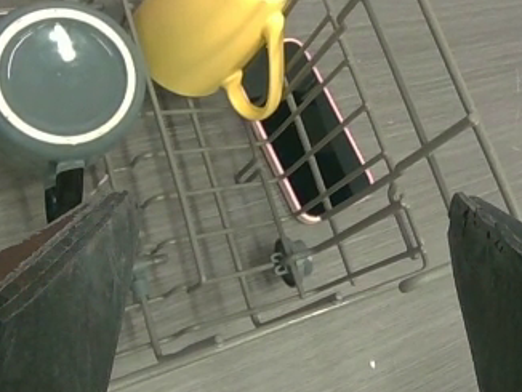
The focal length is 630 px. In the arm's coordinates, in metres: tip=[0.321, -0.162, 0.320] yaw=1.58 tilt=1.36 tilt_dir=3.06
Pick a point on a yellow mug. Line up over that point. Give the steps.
Yellow mug: at (210, 7)
Spot straight below the gripper: (104, 351)
Gap right in the image ≈ 0.017 m
Gap up in the image ≈ 0.178 m
Image right, in the arm's axes = (cos(yaw), sin(yaw)) = (cos(1.58), sin(1.58)) = (-0.009, 1.000)
Image up, in the arm's axes = (-sin(yaw), cos(yaw)) = (-1.000, -0.009)
Move = gap right × image right + gap up × image up = 0.017 × (-0.009, 1.000) + 0.178 × (-1.000, -0.009) = (-0.178, 0.015) m
Target = tip + move = (0.321, -0.162) + (-0.178, 0.015) = (0.143, -0.147) m
Length of the move = √((-0.178)² + 0.015²) = 0.179 m
Lined up already (within 0.02 m)? 0.179 ≥ 0.02, so no
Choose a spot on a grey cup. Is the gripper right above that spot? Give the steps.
Grey cup: at (55, 83)
Spot straight below the gripper: (104, 351)
Gap right in the image ≈ -0.058 m
Gap up in the image ≈ 0.111 m
Image right, in the arm's axes = (cos(yaw), sin(yaw)) = (cos(1.58), sin(1.58)) = (-0.009, 1.000)
Image up, in the arm's axes = (-sin(yaw), cos(yaw)) = (-1.000, -0.009)
Move = gap right × image right + gap up × image up = -0.058 × (-0.009, 1.000) + 0.111 × (-1.000, -0.009) = (-0.110, -0.059) m
Target = tip + move = (0.321, -0.162) + (-0.110, -0.059) = (0.211, -0.221) m
Length of the move = √((-0.110)² + (-0.059)²) = 0.125 m
Lined up (within 0.02 m)? 0.125 ≥ 0.02, so no
